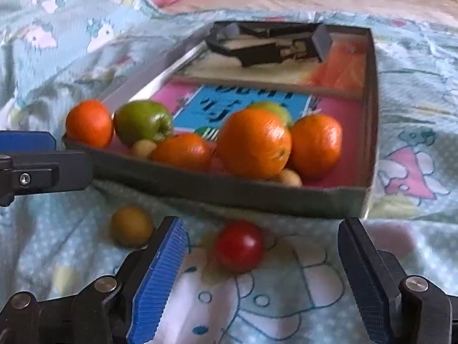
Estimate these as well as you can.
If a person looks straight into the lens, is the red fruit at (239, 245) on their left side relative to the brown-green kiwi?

yes

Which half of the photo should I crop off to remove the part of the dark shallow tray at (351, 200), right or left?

right

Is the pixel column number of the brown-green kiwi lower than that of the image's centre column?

yes

